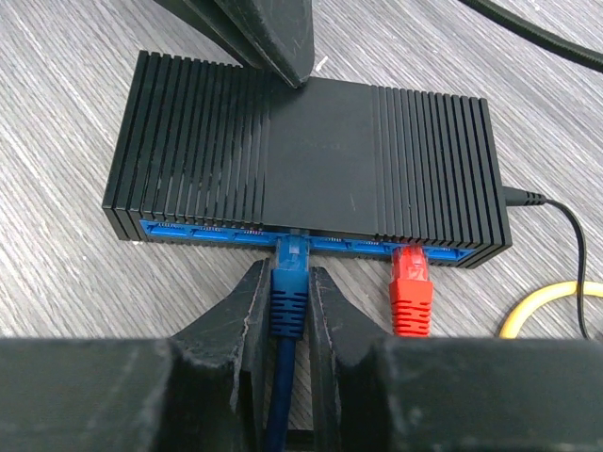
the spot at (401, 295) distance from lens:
13.8 cm
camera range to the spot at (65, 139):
16.0 cm
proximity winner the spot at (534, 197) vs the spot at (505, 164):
the spot at (534, 197)
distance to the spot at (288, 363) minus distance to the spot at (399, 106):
-2.8 cm
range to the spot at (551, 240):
18.1 cm
